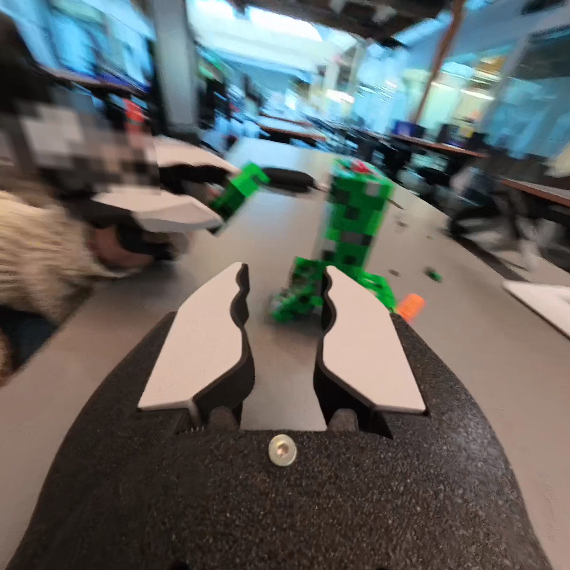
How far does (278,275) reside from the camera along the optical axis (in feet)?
0.999

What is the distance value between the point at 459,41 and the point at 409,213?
22.828ft

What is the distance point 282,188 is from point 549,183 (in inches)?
192.78

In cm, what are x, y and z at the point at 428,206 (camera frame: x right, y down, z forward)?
(51.5, -28.1, 85.6)

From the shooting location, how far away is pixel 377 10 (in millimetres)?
4626

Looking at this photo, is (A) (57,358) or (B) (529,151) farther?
(B) (529,151)

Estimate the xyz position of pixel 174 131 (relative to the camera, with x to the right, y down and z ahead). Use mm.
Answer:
(-282, -392, 609)

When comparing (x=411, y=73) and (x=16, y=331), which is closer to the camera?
(x=16, y=331)

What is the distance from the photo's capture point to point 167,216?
154 millimetres

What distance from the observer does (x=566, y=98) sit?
3364mm

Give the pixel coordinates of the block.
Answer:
(240, 191)

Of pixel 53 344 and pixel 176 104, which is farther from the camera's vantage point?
pixel 176 104

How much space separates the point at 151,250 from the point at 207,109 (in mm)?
4617

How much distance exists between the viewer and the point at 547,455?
0.174 meters

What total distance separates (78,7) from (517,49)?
720.3cm

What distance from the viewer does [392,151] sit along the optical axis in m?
3.908

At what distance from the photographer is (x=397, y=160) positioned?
3.679m

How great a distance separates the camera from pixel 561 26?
3375mm
